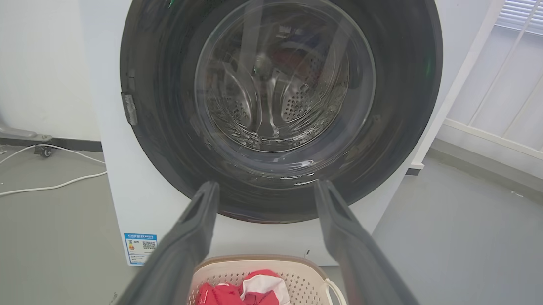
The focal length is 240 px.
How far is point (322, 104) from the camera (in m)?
0.451
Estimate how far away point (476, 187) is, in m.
1.342
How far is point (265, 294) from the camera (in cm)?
52.5
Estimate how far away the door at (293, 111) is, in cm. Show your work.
Actual span ≈ 47.7 cm
Opposite edges: (125, 111), (430, 111)
Span in the image = 430 - 125 = 305 px
Distance from the camera = focal length * actual span / span in the image = 240 * 47.7 / 305 = 37.5 cm
